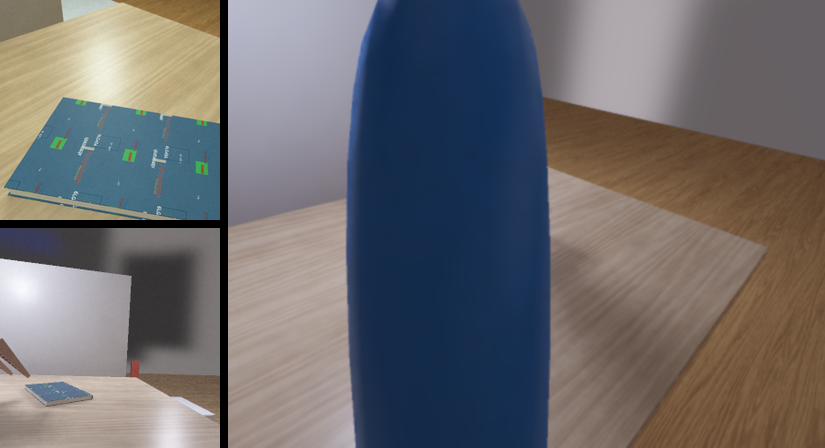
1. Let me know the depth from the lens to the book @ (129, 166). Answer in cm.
24.1
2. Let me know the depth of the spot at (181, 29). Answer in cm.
51.3
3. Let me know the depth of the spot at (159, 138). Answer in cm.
26.8
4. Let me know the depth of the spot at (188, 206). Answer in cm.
20.7
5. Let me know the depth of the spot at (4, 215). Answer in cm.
22.1
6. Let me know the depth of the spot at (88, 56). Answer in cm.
42.1
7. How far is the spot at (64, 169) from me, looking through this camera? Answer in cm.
23.9
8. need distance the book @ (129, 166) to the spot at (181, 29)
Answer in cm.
36.1
